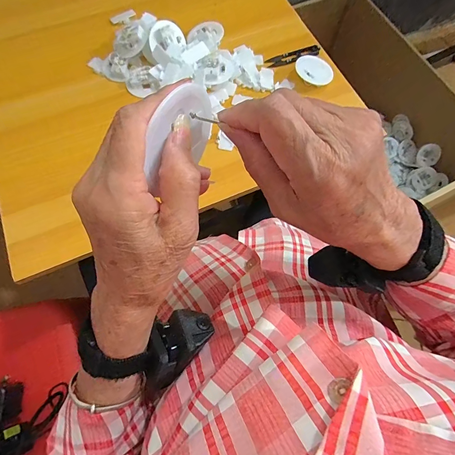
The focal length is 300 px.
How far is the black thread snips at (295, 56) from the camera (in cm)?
53.6
